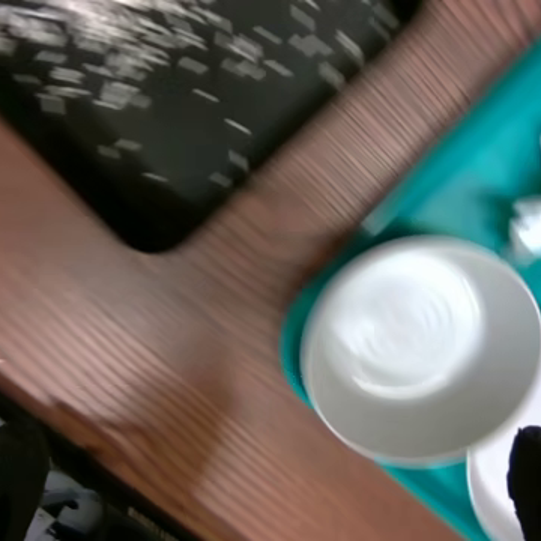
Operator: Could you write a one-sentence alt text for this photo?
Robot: A blurry overhead view of a wooden surface with a black tray of small pale pieces and a white bowl on a teal tray.
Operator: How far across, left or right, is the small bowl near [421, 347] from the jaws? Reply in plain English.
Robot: Best guess: 8 cm to the right.
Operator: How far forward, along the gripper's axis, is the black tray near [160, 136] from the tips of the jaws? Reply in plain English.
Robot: 19 cm from the fingertips.
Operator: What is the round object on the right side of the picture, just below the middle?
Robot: A white bowl
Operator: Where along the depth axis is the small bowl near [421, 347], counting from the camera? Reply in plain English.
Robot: Roughly 28 cm from the viewpoint.
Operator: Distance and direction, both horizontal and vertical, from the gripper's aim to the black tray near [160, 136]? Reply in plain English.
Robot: Adjust 6 cm to the left and 2 cm up.
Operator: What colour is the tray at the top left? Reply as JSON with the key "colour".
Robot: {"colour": "black"}
